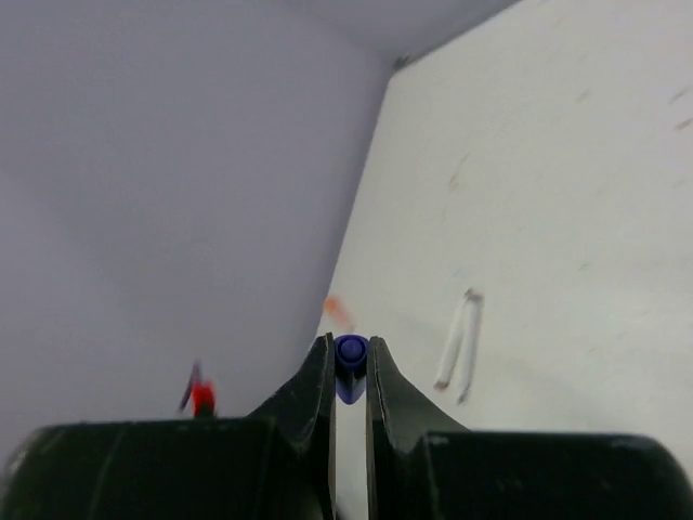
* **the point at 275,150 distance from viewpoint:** 782 mm
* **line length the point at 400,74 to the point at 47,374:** 793 mm
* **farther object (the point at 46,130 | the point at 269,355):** The point at 269,355
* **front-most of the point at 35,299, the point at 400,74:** The point at 35,299
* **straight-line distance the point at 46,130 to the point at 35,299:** 259 mm
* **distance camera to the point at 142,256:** 711 mm
